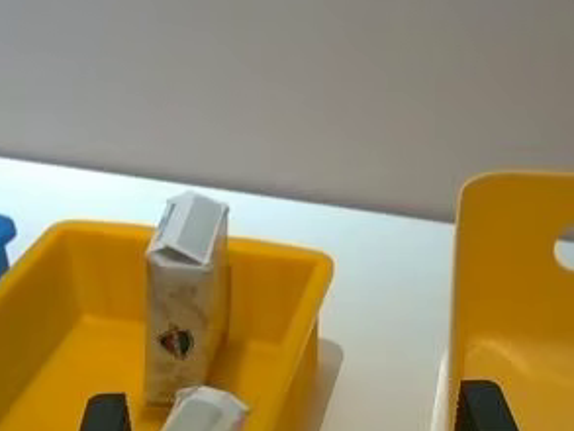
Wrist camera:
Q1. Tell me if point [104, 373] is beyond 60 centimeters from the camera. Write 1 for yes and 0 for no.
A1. 0

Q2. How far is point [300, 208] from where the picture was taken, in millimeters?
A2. Roughly 635 millimeters from the viewpoint.

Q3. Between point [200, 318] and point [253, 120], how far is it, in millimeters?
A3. approx 278 millimeters

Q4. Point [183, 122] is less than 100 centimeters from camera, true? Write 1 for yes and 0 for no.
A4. 1

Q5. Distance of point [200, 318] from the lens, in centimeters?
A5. 39.5 centimeters, roughly.

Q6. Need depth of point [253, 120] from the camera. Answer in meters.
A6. That's 0.640 meters.

